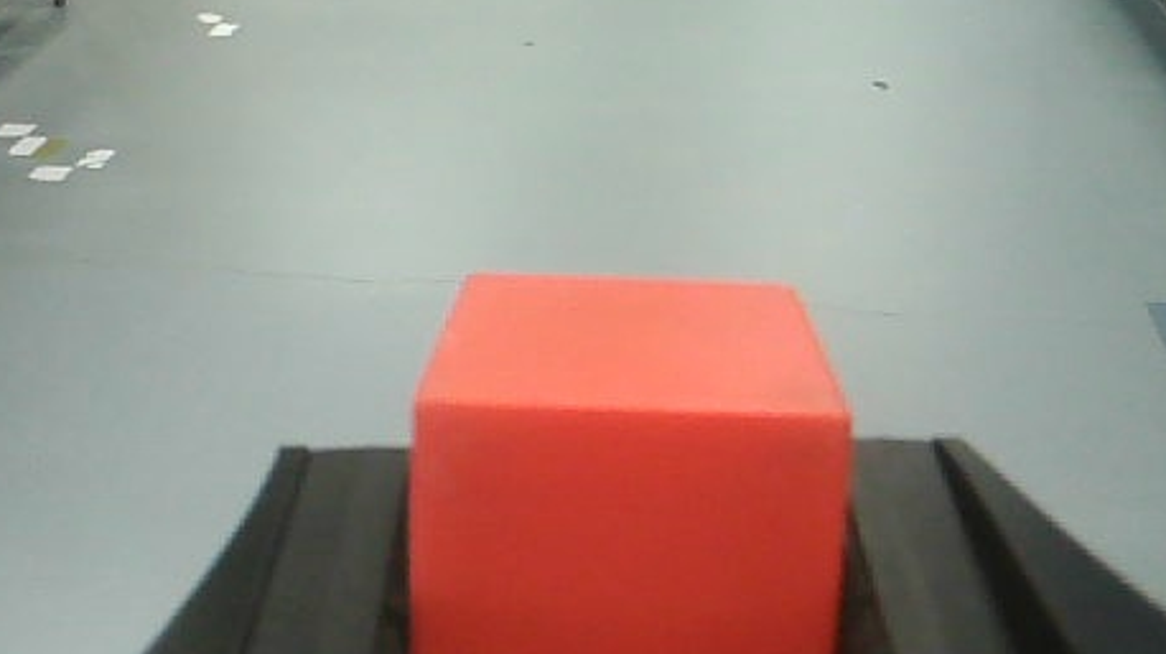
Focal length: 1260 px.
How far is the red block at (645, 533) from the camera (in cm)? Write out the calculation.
True size ≈ 3.5 cm
Opposite edges: (410, 526), (842, 540)
Size in the image = √((842 − 410)² + (540 − 526)²) = 432 px
Distance = focal length × true size ÷ size in the image = 1260 × 3.5 ÷ 432 = 10.2 cm
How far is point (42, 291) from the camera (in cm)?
190.6
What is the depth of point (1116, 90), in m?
2.335
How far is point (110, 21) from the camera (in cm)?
279.3
